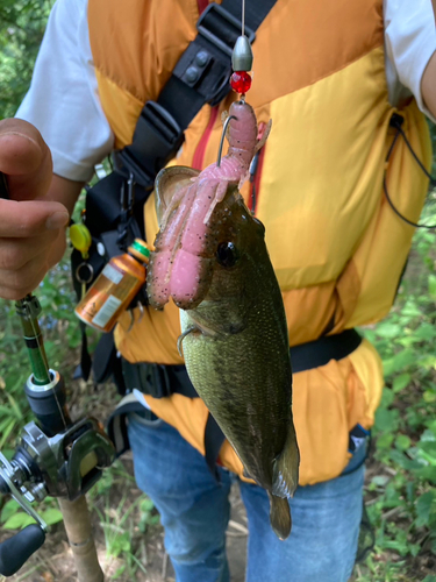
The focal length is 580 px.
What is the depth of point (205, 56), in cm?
44.4
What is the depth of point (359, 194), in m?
0.446
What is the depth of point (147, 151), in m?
0.479
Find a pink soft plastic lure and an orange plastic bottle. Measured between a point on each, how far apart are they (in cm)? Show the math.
Pink soft plastic lure: at (197, 213), depth ~ 28.1 cm
Orange plastic bottle: at (114, 288), depth ~ 46.4 cm
Gap across the image ~ 8.1 cm
Depth gap = 46.4 - 28.1 = 18.3 cm
Total distance = sqrt(gap across the image**2 + depth gap**2) = sqrt(8.1**2 + 18.3**2) = 20.0 cm
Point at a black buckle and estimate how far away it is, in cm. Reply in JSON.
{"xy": [151, 143], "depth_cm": 47.3}
